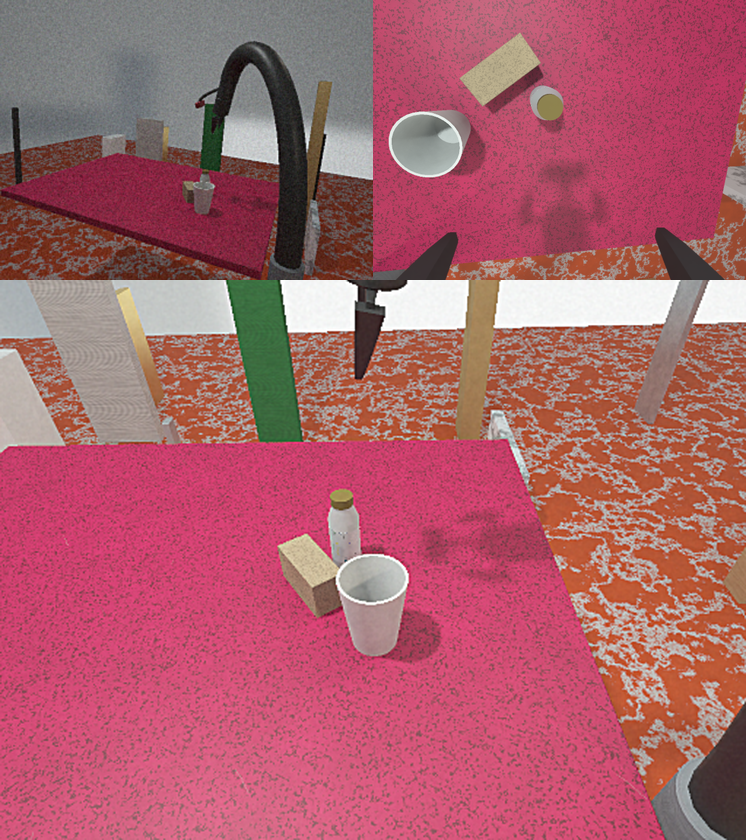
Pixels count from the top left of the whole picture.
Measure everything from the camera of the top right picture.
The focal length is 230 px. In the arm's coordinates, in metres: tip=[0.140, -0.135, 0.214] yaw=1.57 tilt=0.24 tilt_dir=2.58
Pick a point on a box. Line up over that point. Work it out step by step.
Box: pixel (501, 69)
Going straight down, the gripper lands at: (532, 119)
Offset right in the image: about -0.041 m
Offset up in the image: about 0.078 m
Image right, in the arm's axes = (cos(yaw), sin(yaw)) = (cos(1.57), sin(1.57)) = (0.001, 1.000)
Image up, in the arm's axes = (-sin(yaw), cos(yaw)) = (-1.000, 0.001)
Move = offset right * image right + offset up * image up = -0.041 * (0.001, 1.000) + 0.078 * (-1.000, 0.001) = (-0.078, -0.041) m
Goal = tip + move = (0.140, -0.135) + (-0.078, -0.041) = (0.062, -0.176) m
Length of the move = sqrt((-0.078)^2 + (-0.041)^2) = 0.088 m
Already lined up (within 0.02 m)? 0.088 >= 0.02, so no
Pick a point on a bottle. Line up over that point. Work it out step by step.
Bottle: pixel (546, 102)
Going straight down, the gripper lands at: (532, 119)
Offset right in the image: about 0.013 m
Offset up in the image: about 0.039 m
Image right, in the arm's axes = (cos(yaw), sin(yaw)) = (cos(1.57), sin(1.57)) = (0.001, 1.000)
Image up, in the arm's axes = (-sin(yaw), cos(yaw)) = (-1.000, 0.001)
Move = offset right * image right + offset up * image up = 0.013 * (0.001, 1.000) + 0.039 * (-1.000, 0.001) = (-0.039, 0.013) m
Goal = tip + move = (0.140, -0.135) + (-0.039, 0.013) = (0.101, -0.122) m
Length of the move = sqrt((-0.039)^2 + 0.013^2) = 0.041 m
Already lined up (within 0.02 m)? 0.041 >= 0.02, so no
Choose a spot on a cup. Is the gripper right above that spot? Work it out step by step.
Cup: pixel (429, 142)
Going straight down, the gripper lands at: (532, 119)
Offset right in the image: about -0.153 m
Offset up in the image: about -0.022 m
Image right, in the arm's axes = (cos(yaw), sin(yaw)) = (cos(1.57), sin(1.57)) = (0.001, 1.000)
Image up, in the arm's axes = (-sin(yaw), cos(yaw)) = (-1.000, 0.001)
Move = offset right * image right + offset up * image up = -0.153 * (0.001, 1.000) + (-0.022) * (-1.000, 0.001) = (0.022, -0.153) m
Goal = tip + move = (0.140, -0.135) + (0.022, -0.153) = (0.162, -0.288) m
Length of the move = sqrt(0.022^2 + (-0.153)^2) = 0.155 m
Lined up (within 0.02 m)? 0.155 >= 0.02, so no
